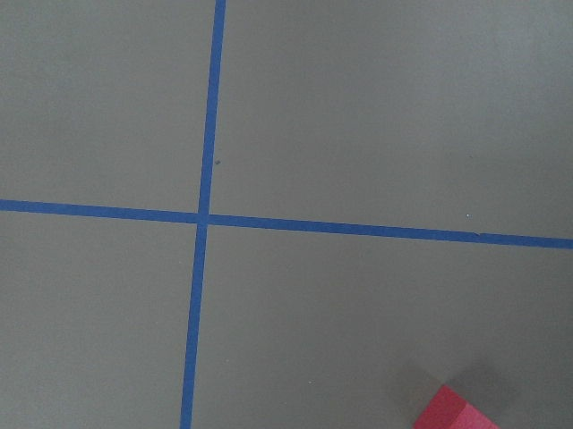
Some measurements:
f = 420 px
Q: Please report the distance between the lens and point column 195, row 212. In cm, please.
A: I'd estimate 39.8 cm.
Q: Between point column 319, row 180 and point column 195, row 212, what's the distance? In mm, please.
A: Around 123 mm, point to point.
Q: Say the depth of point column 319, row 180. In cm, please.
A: I'd estimate 40.7 cm.
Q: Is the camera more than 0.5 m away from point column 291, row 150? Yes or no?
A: No.
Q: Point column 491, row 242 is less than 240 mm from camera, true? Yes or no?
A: No.
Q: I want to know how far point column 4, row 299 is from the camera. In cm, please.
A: I'd say 38.3 cm.
